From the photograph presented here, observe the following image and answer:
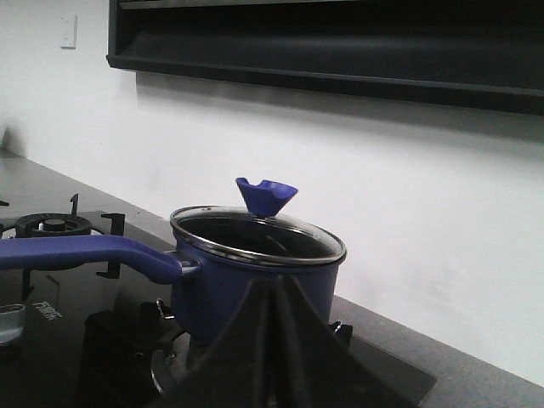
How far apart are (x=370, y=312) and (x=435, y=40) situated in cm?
38.4

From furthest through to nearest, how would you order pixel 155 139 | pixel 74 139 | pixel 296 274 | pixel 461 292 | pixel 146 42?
1. pixel 74 139
2. pixel 155 139
3. pixel 146 42
4. pixel 461 292
5. pixel 296 274

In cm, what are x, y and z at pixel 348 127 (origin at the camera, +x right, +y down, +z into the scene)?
(11.4, -10.4, 64.3)

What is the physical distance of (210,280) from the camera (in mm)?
342

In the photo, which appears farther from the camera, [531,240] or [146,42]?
[146,42]

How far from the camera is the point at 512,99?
1.509ft

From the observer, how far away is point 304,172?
696 millimetres

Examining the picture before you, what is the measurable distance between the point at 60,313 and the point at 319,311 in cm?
30.9

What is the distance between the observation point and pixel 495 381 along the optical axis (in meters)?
0.491

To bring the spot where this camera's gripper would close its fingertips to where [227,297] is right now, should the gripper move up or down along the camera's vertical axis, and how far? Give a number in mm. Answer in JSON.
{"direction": "down", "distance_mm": 51}

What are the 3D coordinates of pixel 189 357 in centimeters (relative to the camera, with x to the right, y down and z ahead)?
(-8.1, 15.4, 39.8)

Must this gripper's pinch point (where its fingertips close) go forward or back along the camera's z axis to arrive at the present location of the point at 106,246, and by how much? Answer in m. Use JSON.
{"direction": "forward", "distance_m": 0.178}

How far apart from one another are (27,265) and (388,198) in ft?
1.550

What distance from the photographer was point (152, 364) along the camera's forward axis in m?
0.400

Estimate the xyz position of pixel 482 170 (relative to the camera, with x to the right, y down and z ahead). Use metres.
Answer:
(0.264, -0.031, 0.534)

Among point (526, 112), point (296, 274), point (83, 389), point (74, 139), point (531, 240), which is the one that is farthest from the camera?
point (74, 139)

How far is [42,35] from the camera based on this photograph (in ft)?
4.004

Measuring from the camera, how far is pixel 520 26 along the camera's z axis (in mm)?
471

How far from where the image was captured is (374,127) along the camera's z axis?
2.026ft

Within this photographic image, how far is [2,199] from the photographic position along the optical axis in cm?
86.6

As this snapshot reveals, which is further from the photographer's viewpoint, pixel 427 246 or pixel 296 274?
pixel 427 246

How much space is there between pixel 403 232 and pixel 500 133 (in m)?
0.179

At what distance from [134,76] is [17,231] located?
0.481 meters

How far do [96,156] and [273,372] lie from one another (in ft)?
3.604

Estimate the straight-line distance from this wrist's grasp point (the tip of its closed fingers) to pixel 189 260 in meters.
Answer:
0.242

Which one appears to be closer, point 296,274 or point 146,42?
point 296,274

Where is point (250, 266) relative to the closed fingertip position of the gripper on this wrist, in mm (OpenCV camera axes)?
(-20, 24, 209)
